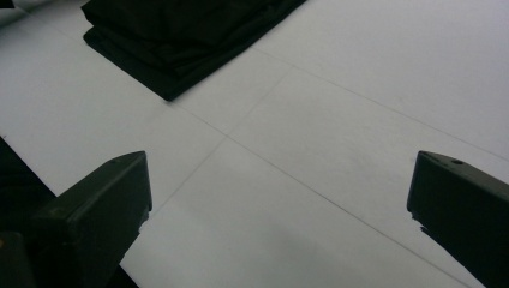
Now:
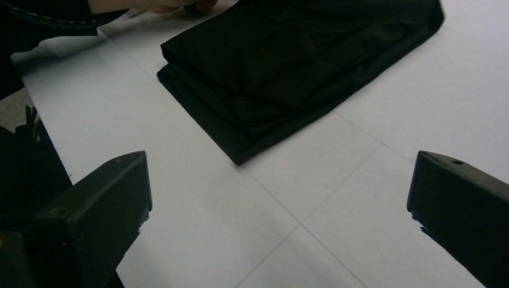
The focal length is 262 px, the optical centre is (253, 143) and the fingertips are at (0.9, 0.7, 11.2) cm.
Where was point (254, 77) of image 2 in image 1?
[176, 26]
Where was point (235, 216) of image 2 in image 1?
[170, 141]
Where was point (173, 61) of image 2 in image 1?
[98, 23]
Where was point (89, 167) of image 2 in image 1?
[24, 128]
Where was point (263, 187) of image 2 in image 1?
[193, 115]
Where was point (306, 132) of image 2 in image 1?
[229, 67]
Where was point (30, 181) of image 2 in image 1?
out of view
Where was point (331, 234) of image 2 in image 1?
[253, 139]
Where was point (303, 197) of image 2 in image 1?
[228, 116]
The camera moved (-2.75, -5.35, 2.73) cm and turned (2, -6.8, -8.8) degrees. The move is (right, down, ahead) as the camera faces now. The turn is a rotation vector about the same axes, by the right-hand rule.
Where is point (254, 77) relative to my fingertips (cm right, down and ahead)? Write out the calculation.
Same point in image 1: (176, 26)
Lens distortion: small
Without the rotation = (176, 26) rotated by (-2, 6.8, 8.8) degrees = (227, 32)
Shift in y = 32 - 77 = -45 px
Pixels from centre = 32 - 143 = -111 px
Depth = (focal length * move down - pixels from centre * move ahead) / shift = (262 * (-5.35) - (-111) * 2.73) / (-45) = (-1401.7 - (-303.03)) / (-45) = -1098.67 / (-45) = 24.4 cm
Right of the camera = (x - centre x) * depth / focal length = (254 - 253) * 24.4 / 262 = 0.1 cm
Down from the camera = (y - centre y) * depth / focal length = (77 - 143) * 24.4 / 262 = -6.1 cm
Offset = (right, down, depth) - fingertips = (0.1, -6.1, 24.4) - (0.9, 0.7, 11.2) = (-0.8, -6.8, 13.2) cm
Between the fingers? no
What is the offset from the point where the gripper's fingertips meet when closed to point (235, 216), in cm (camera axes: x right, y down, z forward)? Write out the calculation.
Same point in image 1: (170, 141)
Lens distortion: small
Without the rotation = (170, 141) rotated by (-2, 6.8, 8.8) degrees = (204, 140)
Shift in y = 140 - 216 = -76 px
Pixels from centre = 140 - 143 = -3 px
Depth = (focal length * move down - pixels from centre * move ahead) / shift = (262 * (-5.35) - (-3) * 2.73) / (-76) = (-1401.7 - (-8.19)) / (-76) = -1393.51 / (-76) = 18.3 cm
Right of the camera = (x - centre x) * depth / focal length = (235 - 253) * 18.3 / 262 = -1.3 cm
Down from the camera = (y - centre y) * depth / focal length = (216 - 143) * 18.3 / 262 = 5.1 cm
Offset = (right, down, depth) - fingertips = (-1.3, 5.1, 18.3) - (0.9, 0.7, 11.2) = (-2.2, 4.4, 7.1) cm
Between the fingers? no
